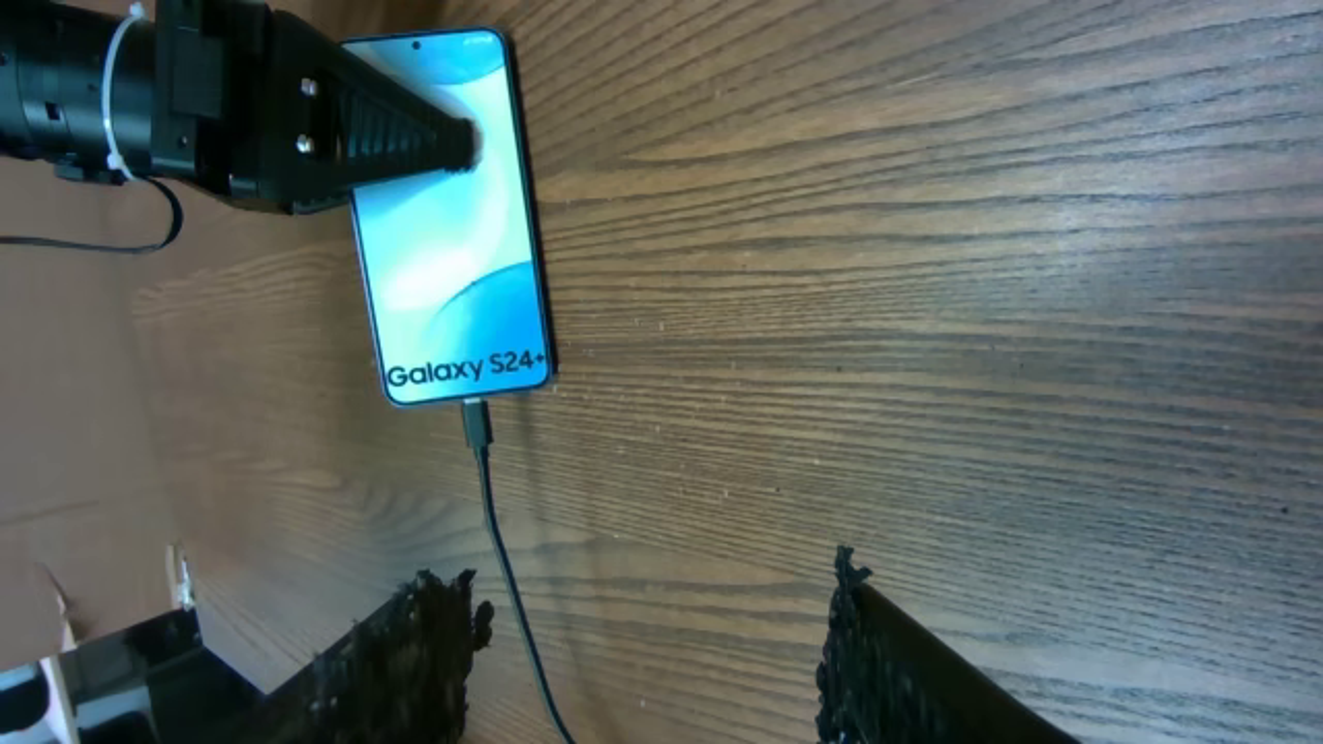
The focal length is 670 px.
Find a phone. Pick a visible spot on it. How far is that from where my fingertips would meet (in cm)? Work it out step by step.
Where the fingertips would meet: pixel (653, 615), depth ≈ 9.5 cm
Phone: pixel (443, 224), depth ≈ 29.4 cm
Ahead = object depth - fingertip depth = 29.4 - 9.5 = 19.9 cm
Right of the fingertips ≈ -9.3 cm
Down from the fingertips ≈ -9.8 cm
Straight-line distance = √(ahead² + right² + down²) = √(19.9² + (-9.3)² + (-9.8)²) = 24.1 cm
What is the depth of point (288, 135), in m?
0.250
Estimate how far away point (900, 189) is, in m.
0.202
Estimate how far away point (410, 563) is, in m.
0.436
